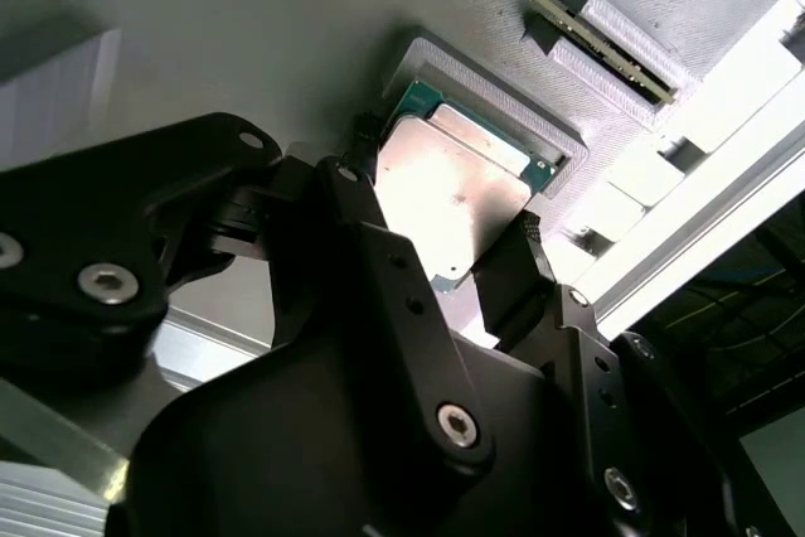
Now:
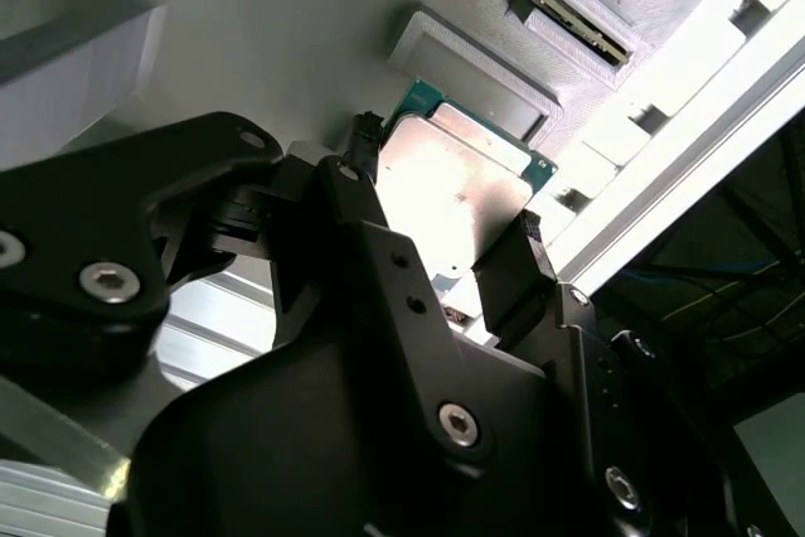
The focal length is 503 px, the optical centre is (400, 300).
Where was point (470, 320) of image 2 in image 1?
hidden
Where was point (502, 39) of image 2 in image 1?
[516, 68]
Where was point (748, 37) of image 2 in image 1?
[804, 64]
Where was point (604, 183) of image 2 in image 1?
[629, 225]
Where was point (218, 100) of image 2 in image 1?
hidden
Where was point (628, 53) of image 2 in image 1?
[671, 90]
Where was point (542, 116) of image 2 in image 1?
[563, 157]
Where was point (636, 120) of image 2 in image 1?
[667, 155]
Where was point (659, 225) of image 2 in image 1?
[690, 270]
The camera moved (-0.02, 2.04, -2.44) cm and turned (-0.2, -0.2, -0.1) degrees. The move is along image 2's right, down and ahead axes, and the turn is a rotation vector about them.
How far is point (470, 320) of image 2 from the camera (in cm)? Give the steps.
In image 1: hidden, so can't triangulate
Depth by eye ≈ 25.8 cm
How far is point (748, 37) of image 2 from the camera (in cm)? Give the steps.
In image 1: (804, 64)
Lens distortion: small
With the camera's turn undone = (804, 64) rotated by (0.2, 0.2, 0.1) degrees = (808, 62)
Shift in x = 808 − 748 = 60 px
Pixels from centre = 808 − 400 = 408 px
Depth = (focal length × move right − pixels from centre × move ahead) / shift = (503 × (-0.02) − 408 × (-2.44)) / 60 = (-10.06 − (-995.52)) / 60 = 985.46 / 60 = 16.4 cm
